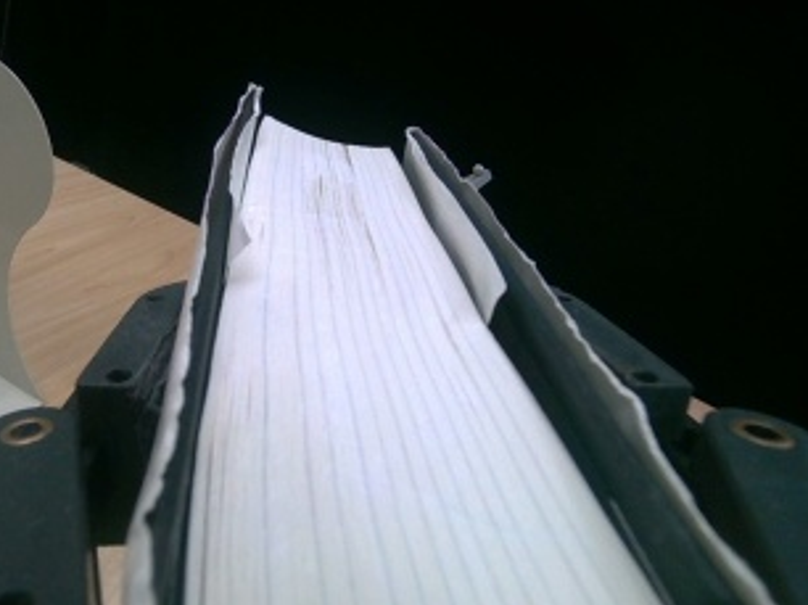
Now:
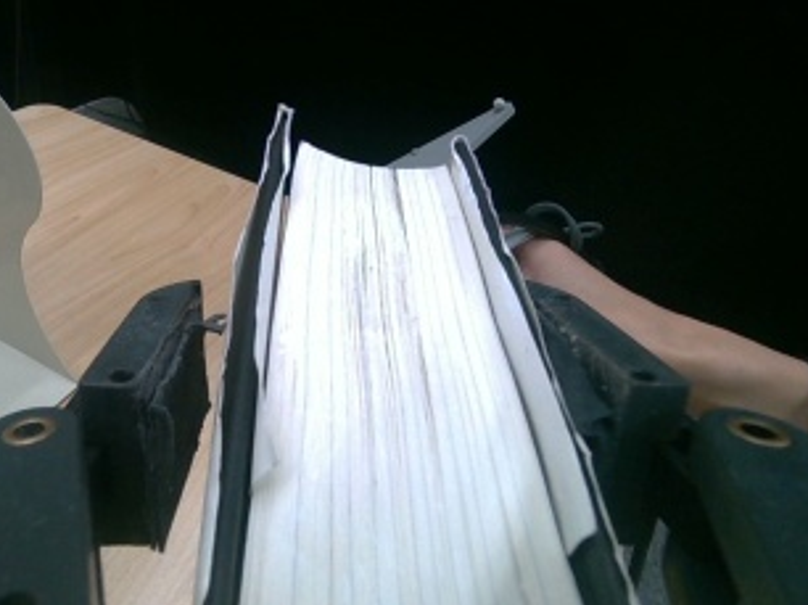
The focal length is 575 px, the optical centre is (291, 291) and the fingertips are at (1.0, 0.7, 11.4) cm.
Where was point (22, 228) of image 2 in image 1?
[18, 234]
